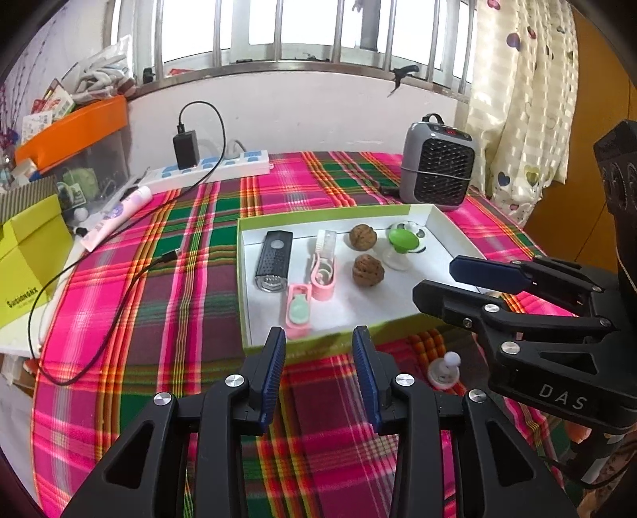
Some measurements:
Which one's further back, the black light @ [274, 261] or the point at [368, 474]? black light @ [274, 261]
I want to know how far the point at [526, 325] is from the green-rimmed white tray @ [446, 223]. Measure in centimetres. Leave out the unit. 22.8
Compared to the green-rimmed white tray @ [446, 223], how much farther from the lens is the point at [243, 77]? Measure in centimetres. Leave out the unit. 13.3
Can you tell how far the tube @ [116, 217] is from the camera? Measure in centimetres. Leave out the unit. 27.2
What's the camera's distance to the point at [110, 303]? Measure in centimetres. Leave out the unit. 18.9
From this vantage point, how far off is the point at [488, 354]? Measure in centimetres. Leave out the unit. 7.4
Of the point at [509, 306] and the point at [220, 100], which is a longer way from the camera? point at [220, 100]
